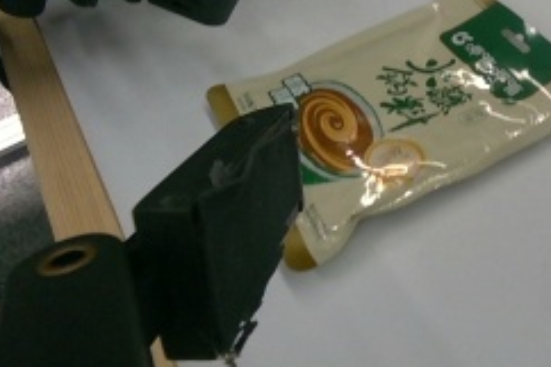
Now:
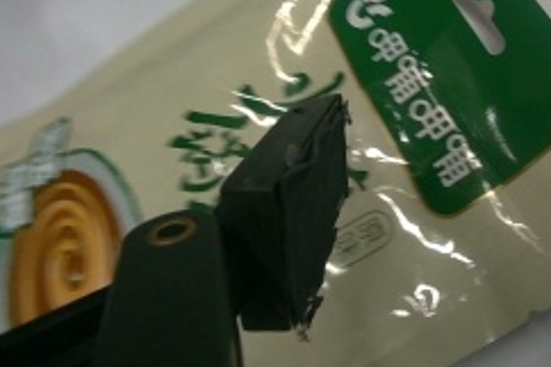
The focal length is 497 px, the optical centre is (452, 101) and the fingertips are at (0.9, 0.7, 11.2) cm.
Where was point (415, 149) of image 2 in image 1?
[494, 85]
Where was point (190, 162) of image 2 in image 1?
[390, 85]
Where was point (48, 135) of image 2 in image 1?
[294, 78]
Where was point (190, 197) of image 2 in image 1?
[393, 96]
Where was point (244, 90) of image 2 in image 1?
[407, 62]
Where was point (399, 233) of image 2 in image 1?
[491, 113]
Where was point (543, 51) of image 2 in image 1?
[546, 50]
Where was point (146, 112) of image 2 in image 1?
[355, 68]
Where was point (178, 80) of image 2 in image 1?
[369, 58]
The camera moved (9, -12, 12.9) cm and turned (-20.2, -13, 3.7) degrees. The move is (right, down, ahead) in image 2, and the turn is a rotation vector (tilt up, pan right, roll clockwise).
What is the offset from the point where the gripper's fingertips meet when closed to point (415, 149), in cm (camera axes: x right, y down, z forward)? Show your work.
Same point in image 1: (494, 85)
Lens distortion: small
With the camera's turn undone = (494, 85) rotated by (20.2, 13, -3.7) degrees = (614, -114)
Parallax in y = -114 - 149 = -263 px
Pixels from centre = -114 - 101 = -215 px
Depth = (focal length · move down - pixels from centre · move ahead) / parallax = (497 · (-12) - (-215) · 12.9) / (-263) = (-5964 - (-2773.5)) / (-263) = -3190.5 / (-263) = 12.1 cm
Right of the camera = (x - centre x) · depth / focal length = (415 - 452) · 12.1 / 497 = -0.9 cm
Down from the camera = (y - centre y) · depth / focal length = (149 - 101) · 12.1 / 497 = 1.2 cm
From the fingertips = (right, down, depth) - fingertips = (-0.9, 1.2, 12.1) - (0.9, 0.7, 11.2) = (-1.8, 0.5, 0.9) cm
Would closing now pinch that exact spot? maybe
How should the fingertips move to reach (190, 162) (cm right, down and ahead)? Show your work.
Same point in image 1: (390, 85)
Lens distortion: small
With the camera's turn undone = (390, 85) rotated by (20.2, 13, -3.7) degrees = (497, -100)
Parallax in x = 497 - 190 = 307 px
Pixels from centre = 497 - 452 = 45 px
Depth = (focal length · move right - pixels from centre · move ahead) / parallax = (497 · 9 - 45 · 12.9) / 307 = (4473 - 580.5) / 307 = 3892.5 / 307 = 12.7 cm
Right of the camera = (x - centre x) · depth / focal length = (190 - 452) · 12.7 / 497 = -6.7 cm
Down from the camera = (y - centre y) · depth / focal length = (162 - 101) · 12.7 / 497 = 1.6 cm
From the fingertips = (right, down, depth) - fingertips = (-6.7, 1.6, 12.7) - (0.9, 0.7, 11.2) = (-7.6, 0.9, 1.5) cm
Would closing now pinch that exact spot? no
